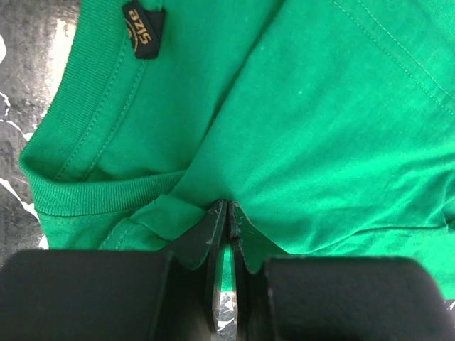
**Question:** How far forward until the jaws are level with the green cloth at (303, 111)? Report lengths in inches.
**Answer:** About 1.1 in.

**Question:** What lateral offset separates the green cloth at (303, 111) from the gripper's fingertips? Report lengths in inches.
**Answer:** Right by 1.5 in.

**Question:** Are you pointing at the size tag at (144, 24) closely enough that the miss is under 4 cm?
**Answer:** No.

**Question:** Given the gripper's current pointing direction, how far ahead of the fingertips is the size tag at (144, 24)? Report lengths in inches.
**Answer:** About 0.9 in.

